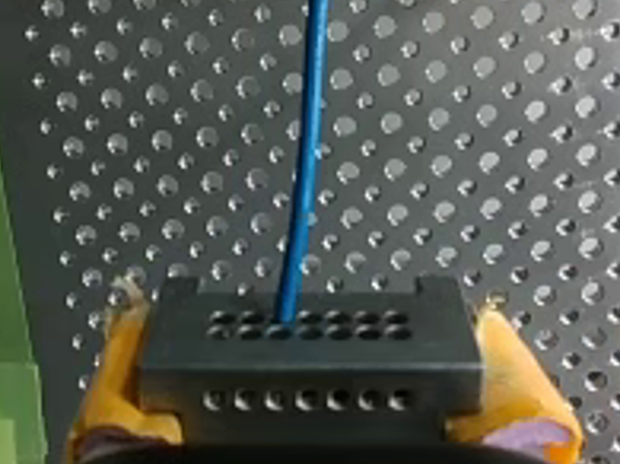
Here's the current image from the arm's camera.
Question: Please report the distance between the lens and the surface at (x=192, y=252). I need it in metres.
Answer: Around 0.428 m.

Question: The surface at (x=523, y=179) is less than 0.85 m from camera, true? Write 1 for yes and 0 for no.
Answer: 1

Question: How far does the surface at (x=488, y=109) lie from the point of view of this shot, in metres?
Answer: The depth is 0.404 m.

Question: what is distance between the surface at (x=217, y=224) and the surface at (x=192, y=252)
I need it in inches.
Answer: 0.7 in or so.

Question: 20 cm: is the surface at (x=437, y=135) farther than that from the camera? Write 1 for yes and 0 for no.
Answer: 1

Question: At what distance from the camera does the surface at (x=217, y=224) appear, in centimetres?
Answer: I'd say 42.4 cm.

